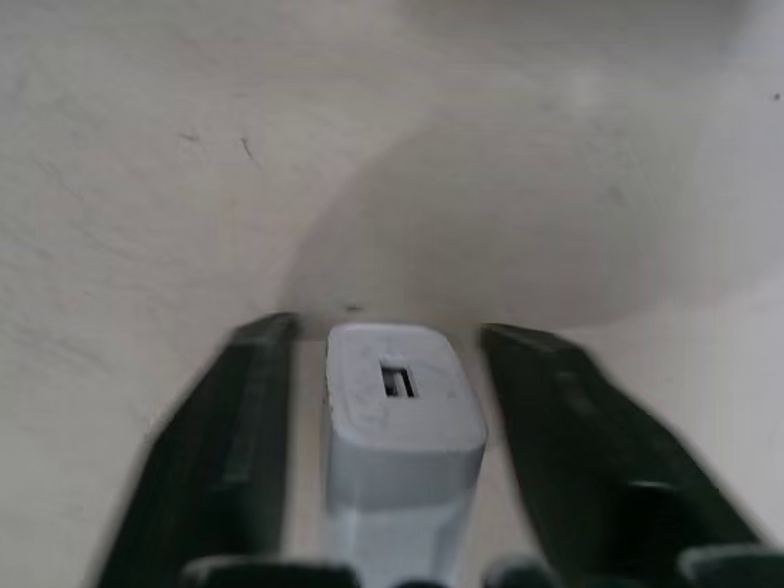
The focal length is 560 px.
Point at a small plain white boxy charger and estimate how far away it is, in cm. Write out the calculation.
Pixel: (407, 432)
Edges: (326, 465), (479, 465)
Size in the image = 479 − 326 = 153 px
Actual size ≈ 2.3 cm
Depth = focal length × actual size ÷ size in the image = 560 × 2.3 ÷ 153 = 8.4 cm
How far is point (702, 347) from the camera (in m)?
0.110
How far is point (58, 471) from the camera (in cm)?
12.4
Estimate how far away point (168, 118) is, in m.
0.091
